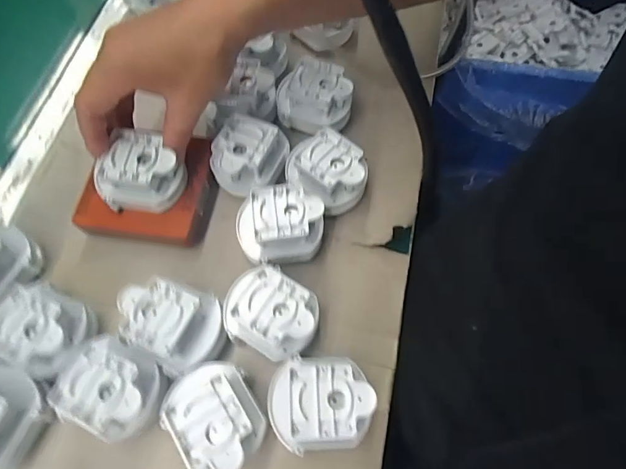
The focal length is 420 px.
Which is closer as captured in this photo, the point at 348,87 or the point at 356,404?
the point at 356,404

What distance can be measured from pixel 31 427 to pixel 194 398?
123 millimetres

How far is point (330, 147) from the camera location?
34.9 centimetres

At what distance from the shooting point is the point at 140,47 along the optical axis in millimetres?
276

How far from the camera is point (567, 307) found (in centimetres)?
24.7

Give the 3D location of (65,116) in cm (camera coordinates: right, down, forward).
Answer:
(-25.1, -12.0, 42.4)

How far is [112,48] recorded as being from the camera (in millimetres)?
276

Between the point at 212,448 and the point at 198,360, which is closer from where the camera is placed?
the point at 212,448

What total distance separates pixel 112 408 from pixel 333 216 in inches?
8.73

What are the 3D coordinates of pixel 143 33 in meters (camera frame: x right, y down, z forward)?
(-0.113, -0.134, 0.277)

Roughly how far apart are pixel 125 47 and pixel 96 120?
55 millimetres

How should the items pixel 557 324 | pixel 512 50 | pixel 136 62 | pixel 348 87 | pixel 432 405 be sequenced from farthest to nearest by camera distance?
pixel 512 50 > pixel 348 87 > pixel 432 405 > pixel 136 62 > pixel 557 324

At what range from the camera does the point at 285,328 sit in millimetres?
291

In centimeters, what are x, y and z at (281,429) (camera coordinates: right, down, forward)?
(-2.1, 13.0, 27.9)

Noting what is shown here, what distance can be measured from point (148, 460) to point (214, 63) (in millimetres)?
291

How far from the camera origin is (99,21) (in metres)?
0.475

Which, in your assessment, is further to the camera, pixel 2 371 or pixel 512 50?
pixel 512 50

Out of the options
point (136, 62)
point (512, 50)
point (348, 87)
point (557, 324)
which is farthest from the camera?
point (512, 50)

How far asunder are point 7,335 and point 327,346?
227 millimetres

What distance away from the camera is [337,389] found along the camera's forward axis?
274mm

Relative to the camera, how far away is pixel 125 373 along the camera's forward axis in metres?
0.279

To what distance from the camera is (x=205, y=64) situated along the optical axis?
285 millimetres

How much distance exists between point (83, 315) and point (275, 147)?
20.7 cm
